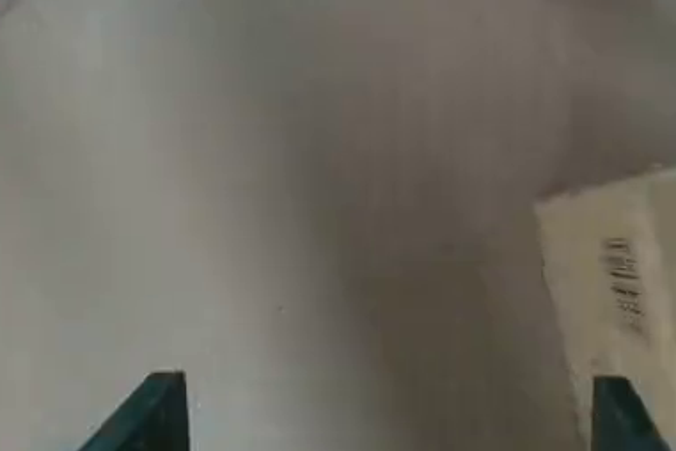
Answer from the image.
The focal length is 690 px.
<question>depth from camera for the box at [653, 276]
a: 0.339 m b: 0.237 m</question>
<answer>a: 0.339 m</answer>
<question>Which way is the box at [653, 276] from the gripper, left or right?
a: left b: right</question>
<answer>b: right</answer>
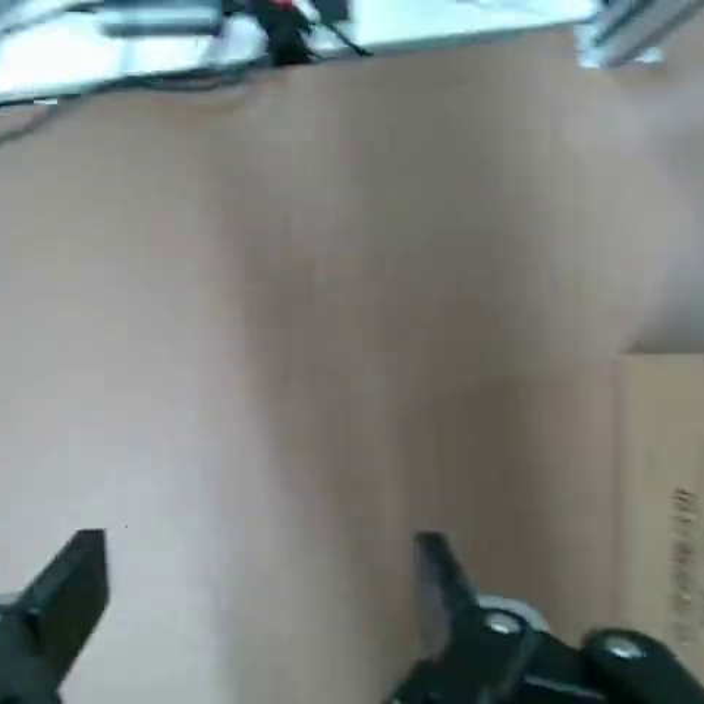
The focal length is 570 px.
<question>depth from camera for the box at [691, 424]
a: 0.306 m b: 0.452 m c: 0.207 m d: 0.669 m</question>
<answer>b: 0.452 m</answer>
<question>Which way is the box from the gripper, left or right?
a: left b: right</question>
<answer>b: right</answer>
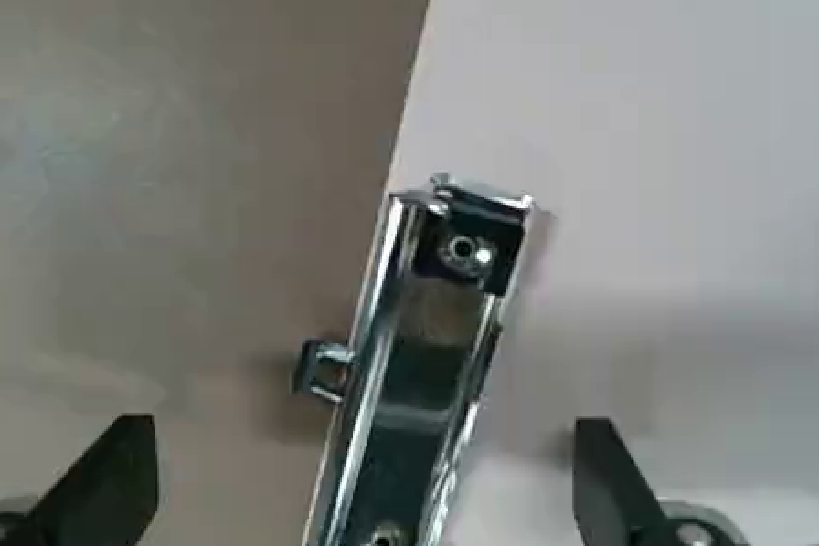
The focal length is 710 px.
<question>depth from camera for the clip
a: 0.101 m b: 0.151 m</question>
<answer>b: 0.151 m</answer>
